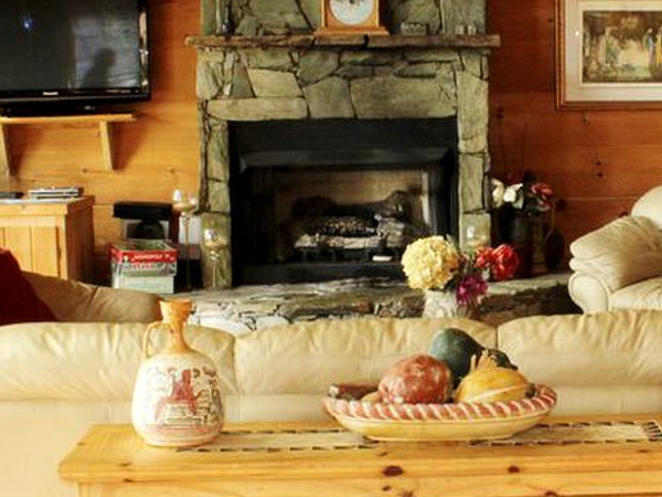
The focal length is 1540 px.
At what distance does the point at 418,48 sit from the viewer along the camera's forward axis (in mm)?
7904

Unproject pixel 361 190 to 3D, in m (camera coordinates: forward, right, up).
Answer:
(8.35, 0.17, 0.31)

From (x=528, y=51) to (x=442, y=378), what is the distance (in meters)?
5.66

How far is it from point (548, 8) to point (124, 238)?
2585 mm

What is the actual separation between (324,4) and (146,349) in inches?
195

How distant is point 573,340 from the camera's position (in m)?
3.10

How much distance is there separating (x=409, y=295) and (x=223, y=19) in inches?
67.0

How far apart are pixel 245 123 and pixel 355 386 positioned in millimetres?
5202

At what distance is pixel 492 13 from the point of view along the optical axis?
830 cm

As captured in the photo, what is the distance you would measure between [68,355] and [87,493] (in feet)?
1.43

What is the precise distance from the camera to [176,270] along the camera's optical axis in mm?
8164

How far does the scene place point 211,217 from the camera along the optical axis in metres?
8.09

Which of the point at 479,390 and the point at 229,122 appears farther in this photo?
the point at 229,122

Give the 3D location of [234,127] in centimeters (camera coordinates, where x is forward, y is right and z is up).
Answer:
(810, -49, 63)

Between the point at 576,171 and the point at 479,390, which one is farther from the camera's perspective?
the point at 576,171

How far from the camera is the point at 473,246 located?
7.93m

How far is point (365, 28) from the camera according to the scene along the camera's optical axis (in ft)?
25.8

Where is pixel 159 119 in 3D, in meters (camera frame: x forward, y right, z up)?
(8.45, -0.91, 0.69)

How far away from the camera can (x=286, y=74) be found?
26.2ft

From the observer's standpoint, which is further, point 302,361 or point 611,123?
point 611,123

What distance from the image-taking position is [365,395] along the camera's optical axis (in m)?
2.94
